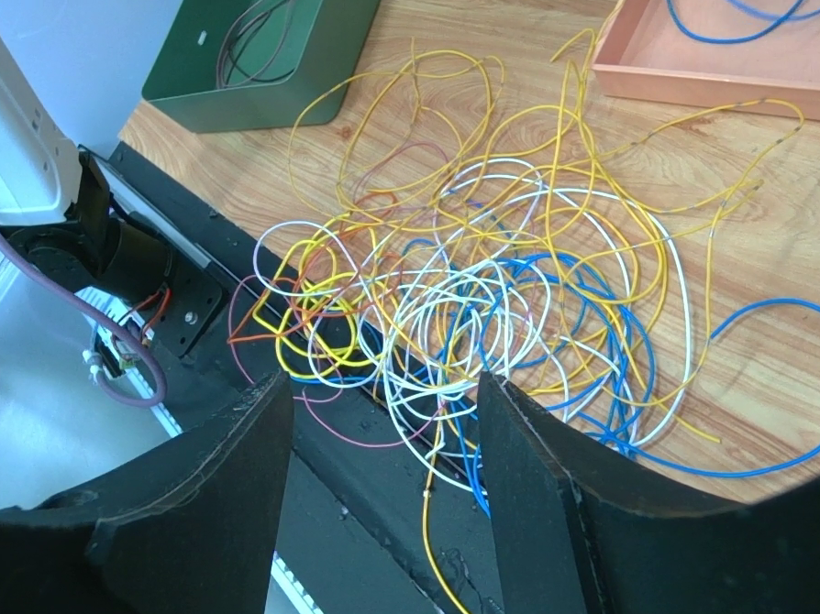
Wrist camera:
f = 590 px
end effector advance needed to reach the green tray at pixel (315,70) (m)	0.374
the green tray at pixel (315,70) offset from gripper (L/R) (m)	0.055 to the left
